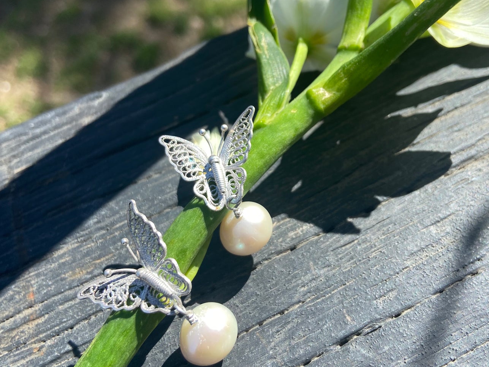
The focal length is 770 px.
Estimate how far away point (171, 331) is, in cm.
17.3
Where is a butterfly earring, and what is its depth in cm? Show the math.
Location: (164, 294)
Edges: (121, 242), (227, 354)
Span in pixels = √((227 − 121)² + (354 − 242)²) = 154 px
True span ≈ 3.1 cm
Distance = focal length × true span / span in pixels = 770 × 3.1 / 154 = 15.5 cm
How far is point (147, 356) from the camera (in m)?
0.169
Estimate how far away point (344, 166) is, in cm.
19.4
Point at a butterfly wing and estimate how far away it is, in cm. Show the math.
Location: (146, 237)
Edges: (129, 200), (158, 265)
Span in pixels = √((158 − 129)² + (265 − 200)²) = 71 px
True span ≈ 1.4 cm
Distance = focal length × true span / span in pixels = 770 × 1.4 / 71 = 15.2 cm
